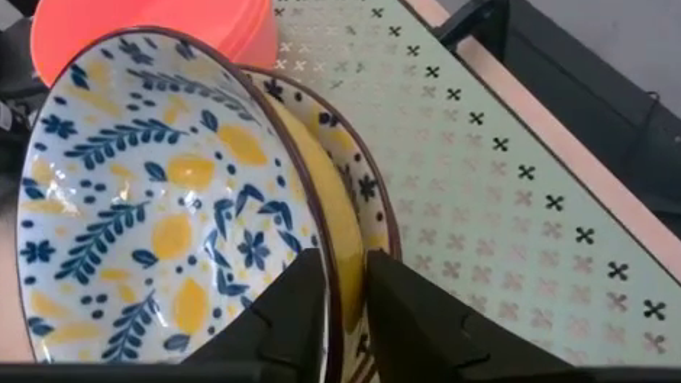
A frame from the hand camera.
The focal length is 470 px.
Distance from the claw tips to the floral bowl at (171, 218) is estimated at 83 mm.
